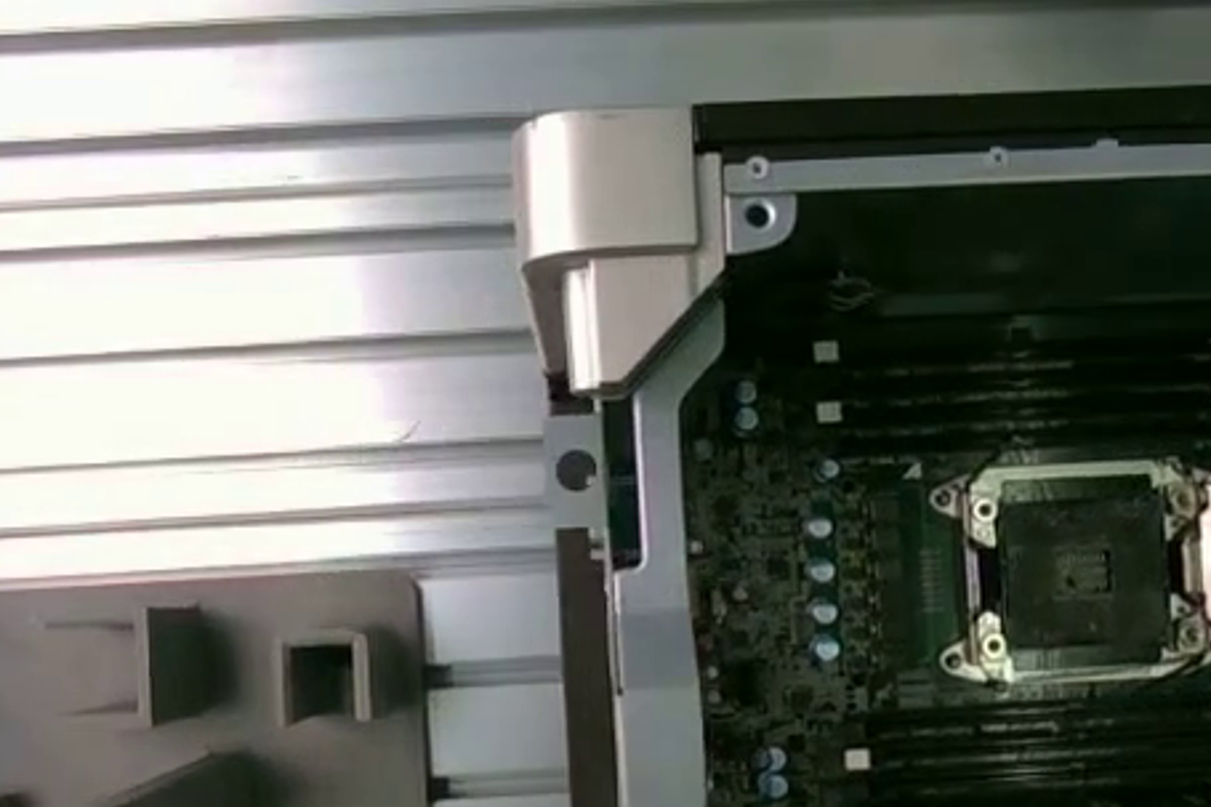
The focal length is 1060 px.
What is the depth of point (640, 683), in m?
0.212
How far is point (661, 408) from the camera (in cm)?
22.8
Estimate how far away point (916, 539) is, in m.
0.363
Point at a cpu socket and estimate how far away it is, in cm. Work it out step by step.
Pixel: (1076, 573)
Edge pixels: (1066, 465), (1076, 680)
Apparent size = √((1076 - 1066)² + (680 - 465)²) = 215 px
Real size ≈ 7.4 cm
Distance = focal length · real size / apparent size = 1060 · 7.4 / 215 = 36.5 cm
